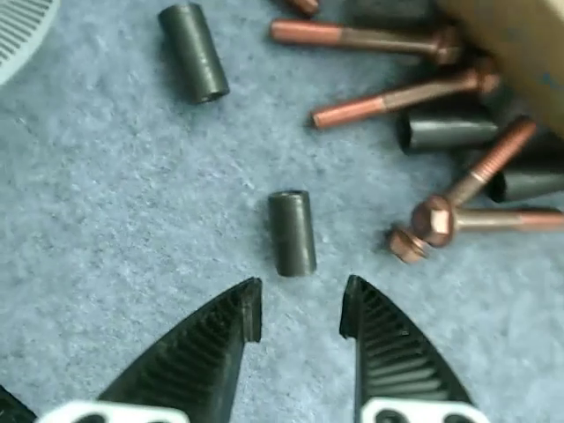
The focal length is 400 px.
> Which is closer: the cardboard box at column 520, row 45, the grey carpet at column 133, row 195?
the cardboard box
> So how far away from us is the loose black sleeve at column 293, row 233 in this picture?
0.160 metres
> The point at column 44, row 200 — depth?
0.173 metres
